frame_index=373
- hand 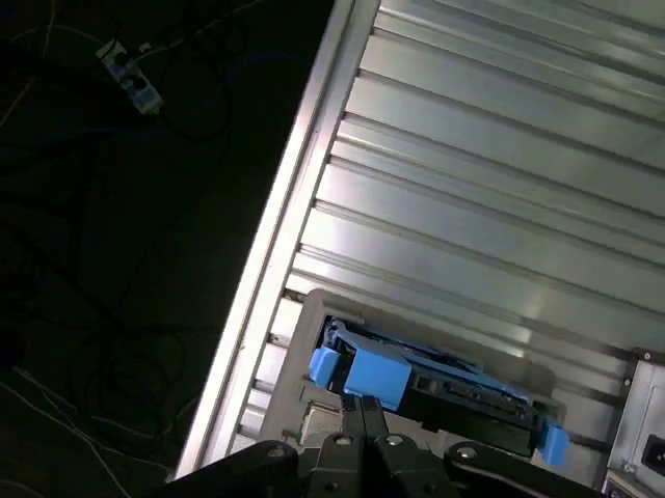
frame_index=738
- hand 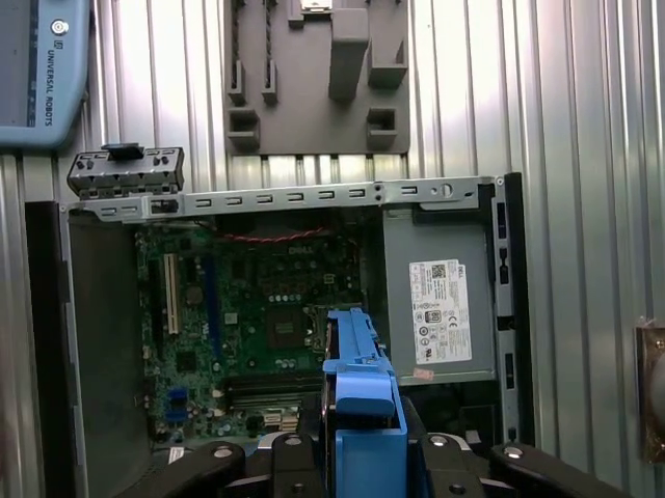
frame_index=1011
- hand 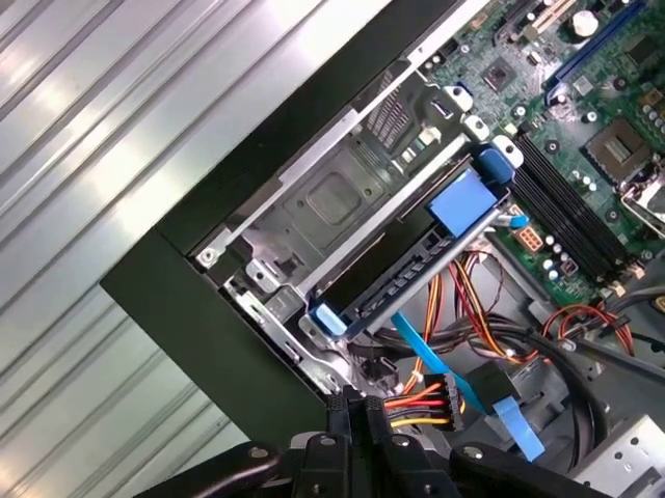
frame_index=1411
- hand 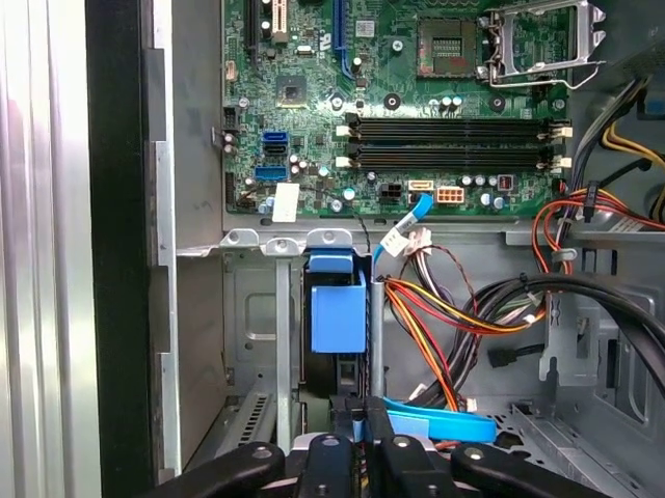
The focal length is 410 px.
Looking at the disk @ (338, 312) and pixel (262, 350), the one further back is pixel (262, 350).
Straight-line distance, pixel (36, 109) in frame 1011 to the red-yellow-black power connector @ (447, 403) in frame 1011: 0.387 metres.
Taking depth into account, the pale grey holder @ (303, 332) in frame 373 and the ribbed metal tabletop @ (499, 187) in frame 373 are 0.206 metres apart.
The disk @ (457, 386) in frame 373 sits 0.191 metres from the camera.
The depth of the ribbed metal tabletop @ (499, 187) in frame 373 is 0.350 metres.
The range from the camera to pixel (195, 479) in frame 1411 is 0.091 metres.
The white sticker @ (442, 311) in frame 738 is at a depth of 0.312 metres.
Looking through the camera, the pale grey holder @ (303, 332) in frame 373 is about 0.336 metres away.
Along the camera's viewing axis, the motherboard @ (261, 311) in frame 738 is 0.451 metres out.
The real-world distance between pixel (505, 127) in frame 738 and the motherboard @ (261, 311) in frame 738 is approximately 0.348 metres.
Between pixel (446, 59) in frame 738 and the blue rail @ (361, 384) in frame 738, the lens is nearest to the blue rail @ (361, 384) in frame 738.
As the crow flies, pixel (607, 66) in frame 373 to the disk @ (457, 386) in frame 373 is 0.335 metres.
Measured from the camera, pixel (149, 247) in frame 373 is 1.165 metres away.
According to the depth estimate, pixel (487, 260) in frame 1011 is 0.342 metres from the camera.
